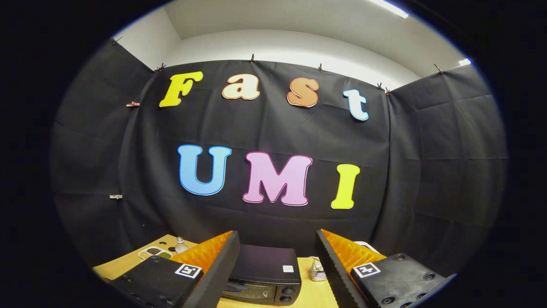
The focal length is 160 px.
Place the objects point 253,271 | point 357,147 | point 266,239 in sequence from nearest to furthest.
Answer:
point 253,271 → point 266,239 → point 357,147

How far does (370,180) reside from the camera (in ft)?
2.717

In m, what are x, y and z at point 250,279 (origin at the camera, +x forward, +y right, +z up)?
(0.273, -0.062, -0.360)

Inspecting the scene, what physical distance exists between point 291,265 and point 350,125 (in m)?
0.905

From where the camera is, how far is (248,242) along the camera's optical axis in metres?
0.745

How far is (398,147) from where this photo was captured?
2.786 ft

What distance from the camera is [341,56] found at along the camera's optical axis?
103.8cm

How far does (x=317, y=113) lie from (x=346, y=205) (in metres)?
0.643

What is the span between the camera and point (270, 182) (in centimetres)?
80.5

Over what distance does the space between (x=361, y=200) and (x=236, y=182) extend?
2.418 ft

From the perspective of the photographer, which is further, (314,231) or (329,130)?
(329,130)

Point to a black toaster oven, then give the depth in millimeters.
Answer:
[265,270], 324 millimeters

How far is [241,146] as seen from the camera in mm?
836

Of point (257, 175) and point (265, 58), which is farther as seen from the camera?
point (265, 58)

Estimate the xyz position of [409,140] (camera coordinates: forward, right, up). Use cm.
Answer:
(80.8, 94.8, 14.7)

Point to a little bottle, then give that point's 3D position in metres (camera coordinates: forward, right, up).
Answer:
[180, 245], at (0.413, -0.347, -0.372)

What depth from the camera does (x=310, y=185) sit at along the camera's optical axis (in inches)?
31.79

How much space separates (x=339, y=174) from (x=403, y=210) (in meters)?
0.569

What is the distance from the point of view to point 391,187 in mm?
806

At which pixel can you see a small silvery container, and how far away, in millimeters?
[318,272], 426 millimeters
